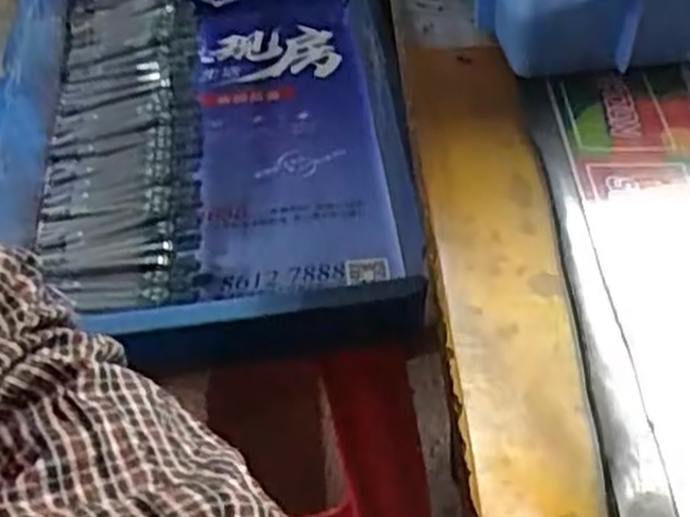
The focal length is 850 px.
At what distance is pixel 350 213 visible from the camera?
0.60m

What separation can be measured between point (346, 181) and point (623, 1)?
0.27 metres

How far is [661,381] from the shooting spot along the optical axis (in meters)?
0.31

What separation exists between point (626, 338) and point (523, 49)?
17.2cm

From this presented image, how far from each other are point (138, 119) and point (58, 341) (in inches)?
13.88

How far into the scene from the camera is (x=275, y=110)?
69.7 centimetres

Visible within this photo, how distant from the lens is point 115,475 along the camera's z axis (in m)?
0.29

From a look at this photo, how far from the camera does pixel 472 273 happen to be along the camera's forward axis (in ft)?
1.18

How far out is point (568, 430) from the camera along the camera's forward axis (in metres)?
0.31

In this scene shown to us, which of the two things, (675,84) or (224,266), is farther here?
(224,266)

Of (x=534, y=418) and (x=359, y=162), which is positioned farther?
(x=359, y=162)

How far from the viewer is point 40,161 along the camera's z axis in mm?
654

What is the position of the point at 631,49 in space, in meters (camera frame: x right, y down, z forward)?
(0.149, -0.109, 0.430)

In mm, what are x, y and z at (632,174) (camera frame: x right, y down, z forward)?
(136, -40, 395)

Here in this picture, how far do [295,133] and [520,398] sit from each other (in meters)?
0.39

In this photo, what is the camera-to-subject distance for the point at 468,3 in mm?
504

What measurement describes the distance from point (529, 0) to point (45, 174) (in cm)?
40.8

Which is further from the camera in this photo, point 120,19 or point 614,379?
point 120,19

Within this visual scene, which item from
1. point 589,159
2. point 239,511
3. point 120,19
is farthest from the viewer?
point 120,19

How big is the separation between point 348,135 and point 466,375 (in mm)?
356

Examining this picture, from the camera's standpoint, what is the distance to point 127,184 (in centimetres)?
62.0

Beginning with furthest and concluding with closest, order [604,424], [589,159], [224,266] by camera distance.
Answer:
[224,266]
[589,159]
[604,424]

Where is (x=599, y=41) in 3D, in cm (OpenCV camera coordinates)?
(13.0, -11.1, 42.3)
